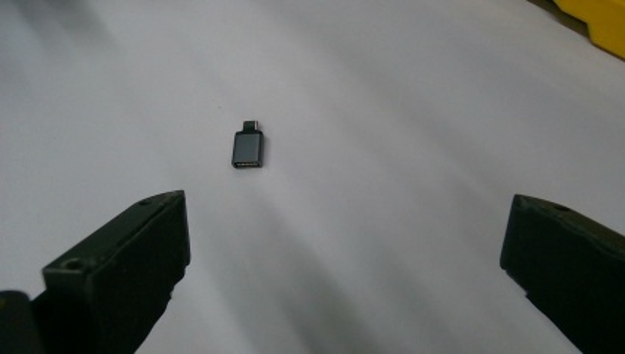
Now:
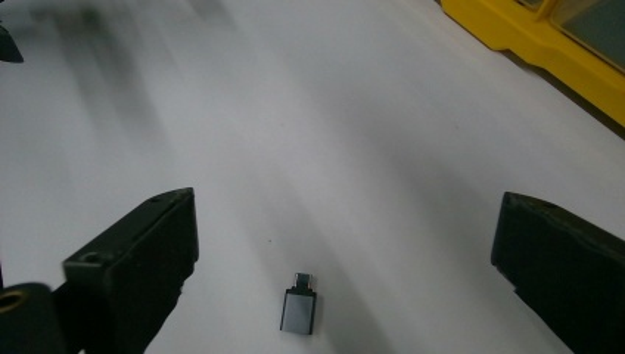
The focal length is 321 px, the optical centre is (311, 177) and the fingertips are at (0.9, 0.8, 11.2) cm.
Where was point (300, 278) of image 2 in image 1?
[247, 125]
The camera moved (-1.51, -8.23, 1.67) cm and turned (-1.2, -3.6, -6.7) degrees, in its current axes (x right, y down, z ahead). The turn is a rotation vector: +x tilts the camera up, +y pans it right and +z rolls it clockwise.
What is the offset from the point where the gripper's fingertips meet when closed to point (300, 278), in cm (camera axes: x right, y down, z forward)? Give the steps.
In image 1: (247, 125)
Lens distortion: small
Without the rotation = (247, 125) rotated by (1.2, 3.6, 6.7) degrees = (274, 113)
Disparity in y = 113 - 278 = -165 px
Pixels from centre = 113 - 177 = -64 px
Depth = (focal length * move down - pixels from centre * move ahead) / disparity = (321 * (-8.23) - (-64) * 1.67) / (-165) = (-2641.83 - (-106.88)) / (-165) = -2534.95 / (-165) = 15.4 cm
Right of the camera = (x - centre x) * depth / focal length = (300 - 311) * 15.4 / 321 = -0.5 cm
Down from the camera = (y - centre y) * depth / focal length = (278 - 177) * 15.4 / 321 = 4.8 cm
Offset = (right, down, depth) - fingertips = (-0.5, 4.8, 15.4) - (0.9, 0.8, 11.2) = (-1.4, 4.0, 4.2) cm
Between the fingers? no
